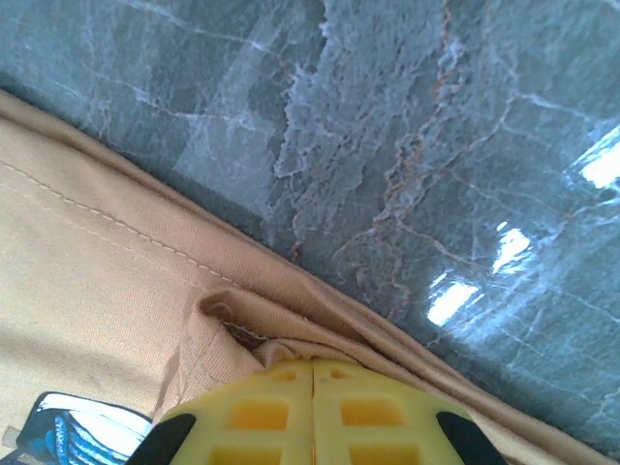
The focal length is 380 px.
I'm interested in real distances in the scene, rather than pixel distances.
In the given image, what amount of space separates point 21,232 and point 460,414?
0.10 meters

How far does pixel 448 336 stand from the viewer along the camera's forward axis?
0.08 metres

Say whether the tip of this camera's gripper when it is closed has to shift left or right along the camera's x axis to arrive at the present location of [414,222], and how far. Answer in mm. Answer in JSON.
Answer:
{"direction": "right", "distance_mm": 19}

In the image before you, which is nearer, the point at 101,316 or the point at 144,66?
the point at 144,66

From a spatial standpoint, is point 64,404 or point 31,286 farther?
point 64,404

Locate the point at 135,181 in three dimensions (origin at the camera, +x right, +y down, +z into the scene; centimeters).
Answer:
(-3.7, -1.0, 7.9)

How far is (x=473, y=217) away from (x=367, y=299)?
0.03m

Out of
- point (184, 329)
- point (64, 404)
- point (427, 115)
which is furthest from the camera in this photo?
point (64, 404)

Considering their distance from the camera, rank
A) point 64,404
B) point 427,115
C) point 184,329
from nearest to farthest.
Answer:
point 427,115 → point 184,329 → point 64,404

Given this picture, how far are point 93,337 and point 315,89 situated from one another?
0.09m

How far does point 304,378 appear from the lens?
0.08m

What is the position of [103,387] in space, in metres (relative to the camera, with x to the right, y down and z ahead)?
(-0.063, 0.048, 0.113)

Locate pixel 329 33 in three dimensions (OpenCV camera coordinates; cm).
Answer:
(0.3, -3.2, 6.1)

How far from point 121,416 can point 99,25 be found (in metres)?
0.11

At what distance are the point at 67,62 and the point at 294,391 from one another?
75 mm

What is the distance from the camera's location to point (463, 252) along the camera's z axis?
2.93 inches

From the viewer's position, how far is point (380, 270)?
0.08 metres

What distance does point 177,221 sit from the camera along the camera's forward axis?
8.0 centimetres

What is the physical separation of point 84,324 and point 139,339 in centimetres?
1.6

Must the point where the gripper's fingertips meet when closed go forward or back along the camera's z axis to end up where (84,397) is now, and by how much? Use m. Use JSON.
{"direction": "forward", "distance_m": 0.023}

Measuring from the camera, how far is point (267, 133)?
0.229ft

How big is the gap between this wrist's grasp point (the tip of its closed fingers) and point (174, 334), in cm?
3.7

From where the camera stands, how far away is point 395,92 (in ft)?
0.21

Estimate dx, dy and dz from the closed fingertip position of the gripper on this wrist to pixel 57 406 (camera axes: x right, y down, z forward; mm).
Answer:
(-83, 22, 28)

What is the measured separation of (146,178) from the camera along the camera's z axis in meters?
0.08

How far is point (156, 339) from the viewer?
0.321ft

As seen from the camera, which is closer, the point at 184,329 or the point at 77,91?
the point at 77,91
